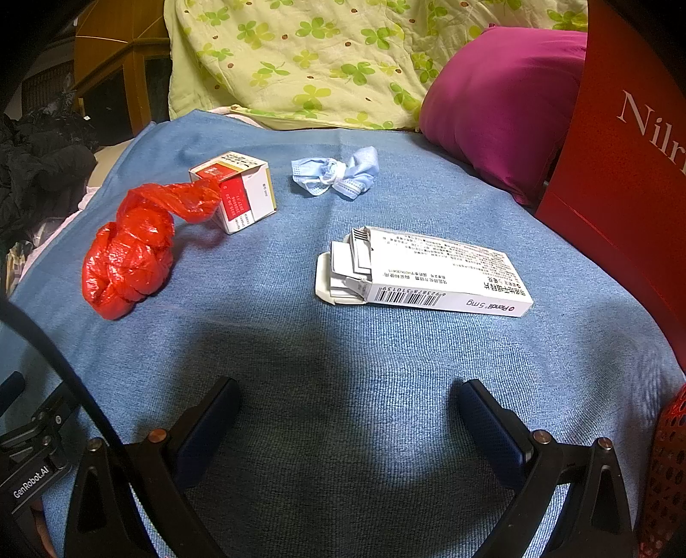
Input: Check the photo: how much farther is the spot at pixel (374, 143) than the crumpled mask at (335, 171)?
1. 76 mm 2. 166 mm
Output: 2
Input: Ranking the blue blanket at (343, 343) and the small carton at (240, 189) by distance from the camera, which comes out farther?
1. the blue blanket 2. the small carton
Output: 2
Input: Say the depth of the red bag at (132, 253).
1. 115 mm 2. 49 mm 3. 32 mm 4. 75 mm
Output: 1
Input: What distance is the spot at pixel (361, 245) from the camera at?
1. 60 mm 2. 259 mm 3. 539 mm 4. 125 mm
Output: 4
